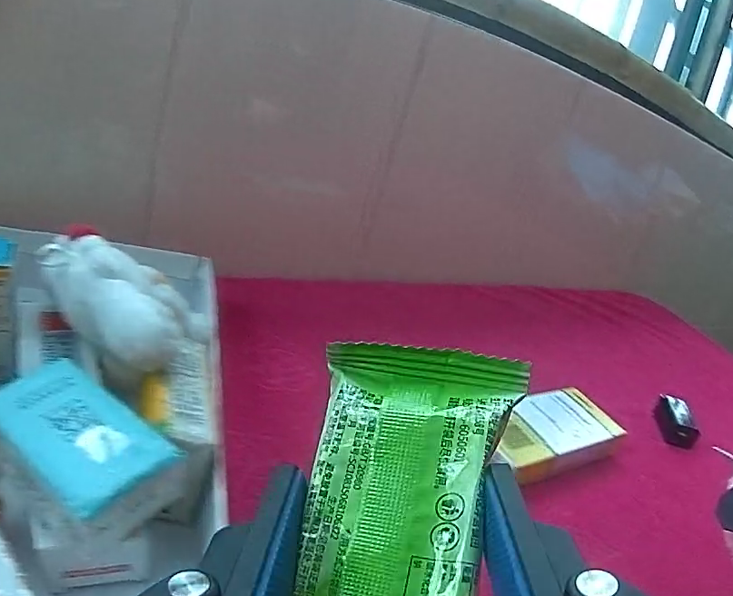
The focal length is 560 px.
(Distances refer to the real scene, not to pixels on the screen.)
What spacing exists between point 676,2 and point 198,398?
0.982m

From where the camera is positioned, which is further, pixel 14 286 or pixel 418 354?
pixel 14 286

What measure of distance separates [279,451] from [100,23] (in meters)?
0.307

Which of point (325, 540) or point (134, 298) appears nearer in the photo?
point (325, 540)

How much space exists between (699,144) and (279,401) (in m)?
0.675

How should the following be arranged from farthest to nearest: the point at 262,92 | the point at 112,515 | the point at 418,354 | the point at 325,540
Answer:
1. the point at 262,92
2. the point at 112,515
3. the point at 418,354
4. the point at 325,540

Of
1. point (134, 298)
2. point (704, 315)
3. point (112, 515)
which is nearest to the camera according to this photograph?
point (112, 515)

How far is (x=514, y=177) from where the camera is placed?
0.548 metres

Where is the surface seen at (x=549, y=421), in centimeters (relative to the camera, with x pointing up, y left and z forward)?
(-7.9, -11.8, 34.2)

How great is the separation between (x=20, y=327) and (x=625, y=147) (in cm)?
62.6

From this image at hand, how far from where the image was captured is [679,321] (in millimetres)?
689

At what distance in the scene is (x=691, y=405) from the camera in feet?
1.531

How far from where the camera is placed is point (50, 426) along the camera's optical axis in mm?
176

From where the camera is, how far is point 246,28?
0.371m

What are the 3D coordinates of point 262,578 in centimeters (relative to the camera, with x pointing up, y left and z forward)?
(-4.6, 1.8, 8.3)

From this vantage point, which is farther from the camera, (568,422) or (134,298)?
(568,422)

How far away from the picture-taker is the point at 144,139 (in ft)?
1.241

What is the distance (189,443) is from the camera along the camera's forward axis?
0.205 meters

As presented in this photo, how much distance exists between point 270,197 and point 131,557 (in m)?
0.320

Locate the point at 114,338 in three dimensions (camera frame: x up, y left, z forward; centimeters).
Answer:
(-1.6, 10.9, 22.5)

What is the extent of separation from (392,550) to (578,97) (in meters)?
0.548

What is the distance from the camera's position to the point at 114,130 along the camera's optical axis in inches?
14.37

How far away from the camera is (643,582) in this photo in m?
0.255
